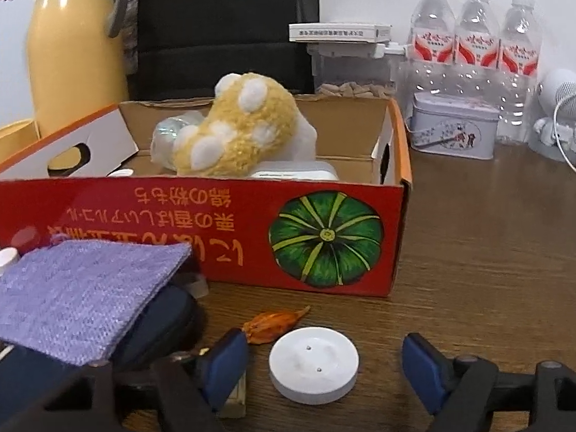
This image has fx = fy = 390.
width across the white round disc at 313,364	3.9 centimeters
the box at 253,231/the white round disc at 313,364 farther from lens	the box
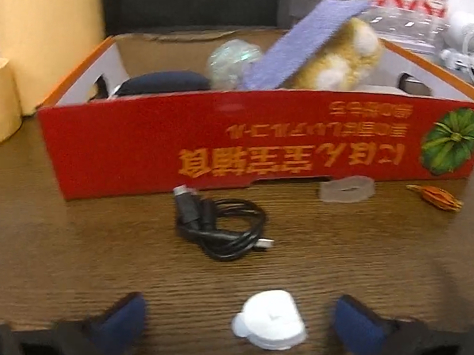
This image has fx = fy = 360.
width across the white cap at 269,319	2.9 centimeters
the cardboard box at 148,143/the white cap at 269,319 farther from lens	the cardboard box
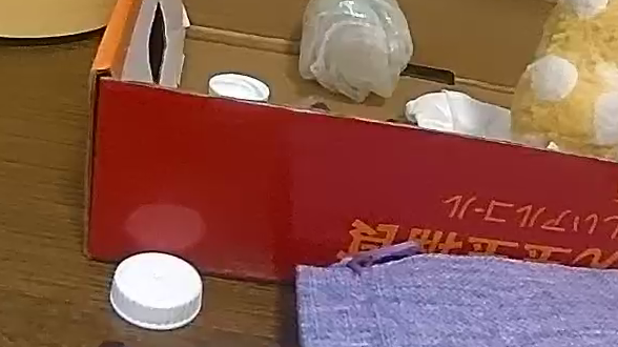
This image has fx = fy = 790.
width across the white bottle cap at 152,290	2.9 centimeters
